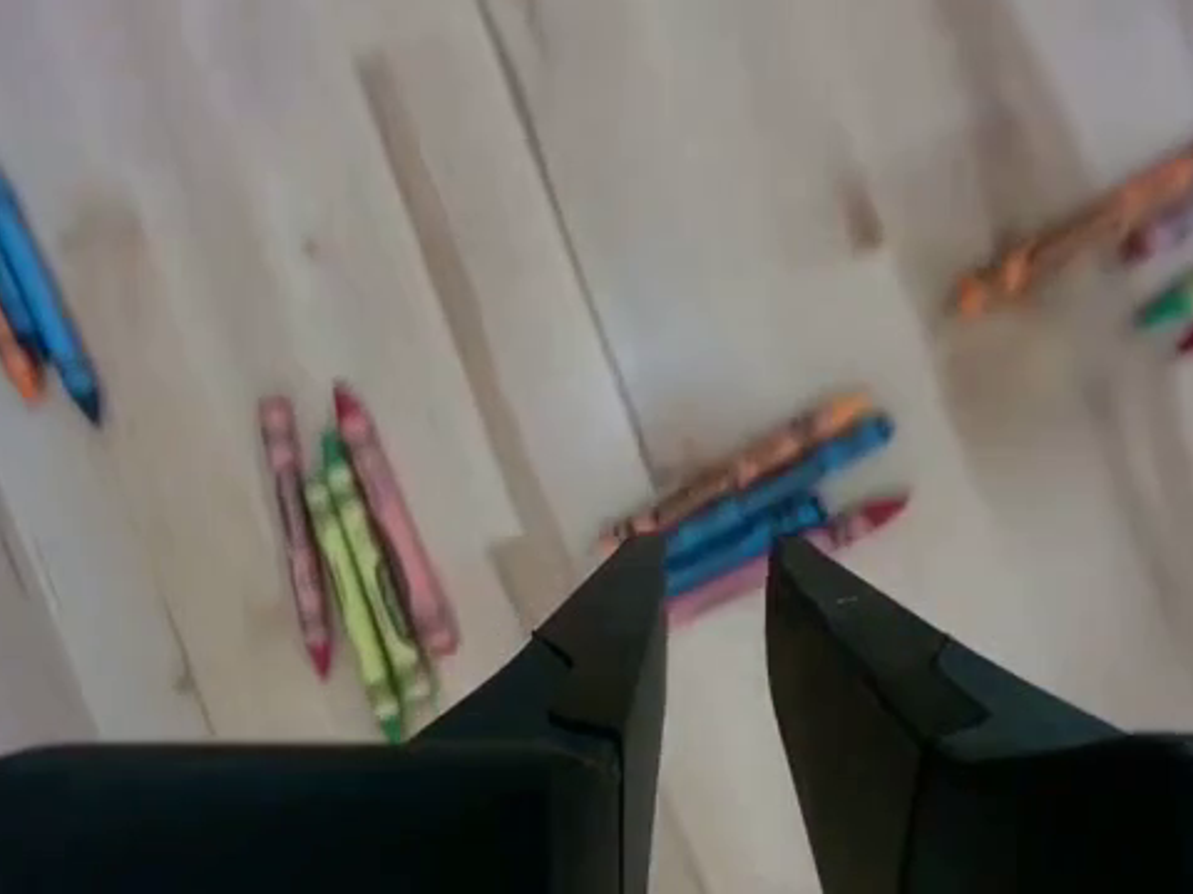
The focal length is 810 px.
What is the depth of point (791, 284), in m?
0.233
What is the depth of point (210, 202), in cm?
25.9
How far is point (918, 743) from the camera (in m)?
0.062
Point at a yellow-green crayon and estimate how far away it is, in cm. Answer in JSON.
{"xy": [413, 679], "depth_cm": 25.8}
